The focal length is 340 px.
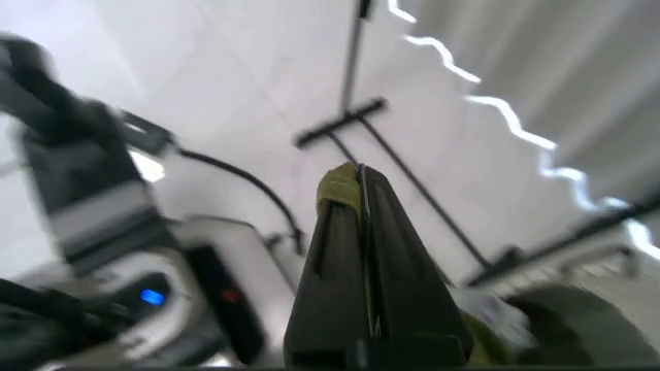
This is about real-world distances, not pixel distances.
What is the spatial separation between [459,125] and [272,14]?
39.31 inches

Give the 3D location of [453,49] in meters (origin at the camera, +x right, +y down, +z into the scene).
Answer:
(0.555, -0.601, 1.453)

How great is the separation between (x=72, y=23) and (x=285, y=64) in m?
0.937

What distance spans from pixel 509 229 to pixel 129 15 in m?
1.804

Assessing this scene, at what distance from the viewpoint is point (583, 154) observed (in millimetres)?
1150

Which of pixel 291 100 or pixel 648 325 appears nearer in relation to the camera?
pixel 648 325

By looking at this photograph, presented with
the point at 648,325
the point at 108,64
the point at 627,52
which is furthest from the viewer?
the point at 108,64

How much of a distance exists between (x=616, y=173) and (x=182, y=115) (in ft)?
5.049

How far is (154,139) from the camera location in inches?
45.29

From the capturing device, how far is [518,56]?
3.979 feet

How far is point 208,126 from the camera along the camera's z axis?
1.238 meters

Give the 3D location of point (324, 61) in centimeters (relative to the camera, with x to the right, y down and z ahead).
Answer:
(-1.3, -54.5, 144.5)

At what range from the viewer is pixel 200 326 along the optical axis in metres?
0.472

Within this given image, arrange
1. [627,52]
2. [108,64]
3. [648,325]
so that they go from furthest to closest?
[108,64], [627,52], [648,325]

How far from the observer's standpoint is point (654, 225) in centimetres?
108.9

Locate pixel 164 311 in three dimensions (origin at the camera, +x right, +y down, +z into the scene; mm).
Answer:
(-234, 181, 473)

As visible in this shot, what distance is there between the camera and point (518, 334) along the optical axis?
52.7 cm

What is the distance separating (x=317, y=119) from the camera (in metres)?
1.298

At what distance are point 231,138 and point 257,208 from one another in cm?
30.2

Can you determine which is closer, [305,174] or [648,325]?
[648,325]

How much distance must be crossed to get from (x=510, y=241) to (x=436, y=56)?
2.916 ft

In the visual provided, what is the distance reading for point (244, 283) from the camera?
75.0 cm

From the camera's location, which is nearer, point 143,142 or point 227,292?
point 227,292
